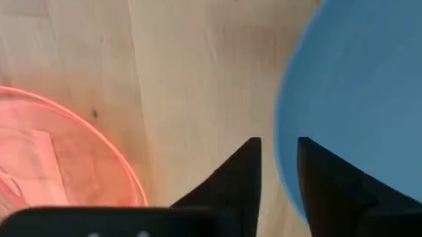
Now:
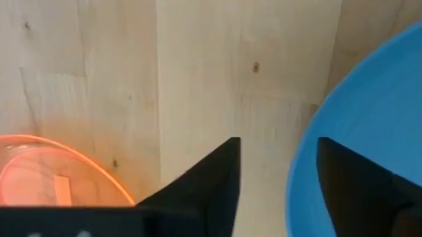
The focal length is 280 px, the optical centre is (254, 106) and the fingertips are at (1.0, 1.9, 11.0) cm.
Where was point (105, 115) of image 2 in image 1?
[77, 60]
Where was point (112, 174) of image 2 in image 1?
[94, 125]
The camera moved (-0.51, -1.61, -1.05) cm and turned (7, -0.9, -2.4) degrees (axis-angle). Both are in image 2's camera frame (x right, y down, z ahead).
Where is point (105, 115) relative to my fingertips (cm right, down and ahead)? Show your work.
Same point in image 1: (77, 60)
Lens distortion: small
Corrected for the turn = (77, 60) rotated by (-7, 0.9, 2.4) degrees = (87, 88)
Parallax in y = 88 - 115 = -27 px
Pixels from centre = 88 - 106 = -18 px
Depth = (focal length · move down - pixels from centre · move ahead) / parallax = (280 · (-1.61) - (-18) · (-1.05)) / (-27) = (-450.8 - 18.9) / (-27) = -469.7 / (-27) = 17.4 cm
Right of the camera = (x - centre x) · depth / focal length = (105 - 254) · 17.4 / 280 = -9.3 cm
Down from the camera = (y - centre y) · depth / focal length = (115 - 106) · 17.4 / 280 = 0.6 cm
Offset = (right, down, depth) - fingertips = (-9.3, 0.6, 17.4) - (1.0, 1.9, 11.0) = (-10.3, -1.3, 6.4) cm
Between the fingers? no
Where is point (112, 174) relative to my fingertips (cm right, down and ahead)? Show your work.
Same point in image 1: (94, 125)
Lens distortion: small
Corrected for the turn = (94, 125) rotated by (-7, 0.9, 2.4) degrees = (96, 153)
Parallax in y = 153 - 174 = -21 px
Pixels from centre = 153 - 106 = 47 px
Depth = (focal length · move down - pixels from centre · move ahead) / parallax = (280 · (-1.61) - 47 · (-1.05)) / (-21) = (-450.8 - (-49.35)) / (-21) = -401.45 / (-21) = 19.1 cm
Right of the camera = (x - centre x) · depth / focal length = (112 - 254) · 19.1 / 280 = -9.7 cm
Down from the camera = (y - centre y) · depth / focal length = (174 - 106) · 19.1 / 280 = 4.6 cm
Offset = (right, down, depth) - fingertips = (-9.7, 4.6, 19.1) - (1.0, 1.9, 11.0) = (-10.7, 2.7, 8.1) cm
Between the fingers? no
